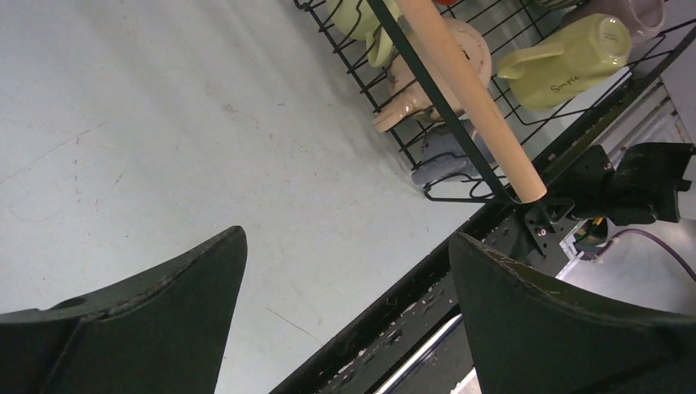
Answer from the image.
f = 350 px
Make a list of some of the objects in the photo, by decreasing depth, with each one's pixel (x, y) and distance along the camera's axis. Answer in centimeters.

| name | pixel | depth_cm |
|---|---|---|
| black wire dish rack | [506, 26] | 49.5 |
| yellow-green mug | [580, 56] | 38.1 |
| mauve mug | [442, 156] | 36.7 |
| beige ceramic mug | [354, 19] | 34.7 |
| beige ceramic mug | [411, 99] | 34.6 |

